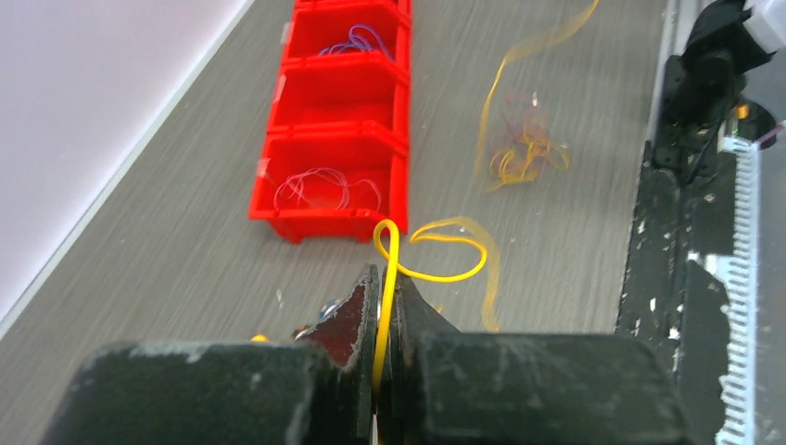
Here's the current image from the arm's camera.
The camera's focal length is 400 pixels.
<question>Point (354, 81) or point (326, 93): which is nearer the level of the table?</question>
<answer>point (326, 93)</answer>
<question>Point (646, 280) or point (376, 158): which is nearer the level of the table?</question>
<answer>point (646, 280)</answer>
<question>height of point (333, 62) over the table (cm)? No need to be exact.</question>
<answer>8</answer>
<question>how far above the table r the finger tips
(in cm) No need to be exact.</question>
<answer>32</answer>
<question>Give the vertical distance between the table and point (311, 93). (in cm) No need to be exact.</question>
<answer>3</answer>
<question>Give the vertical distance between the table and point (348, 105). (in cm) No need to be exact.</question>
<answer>0</answer>
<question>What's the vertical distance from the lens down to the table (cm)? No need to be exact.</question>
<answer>46</answer>
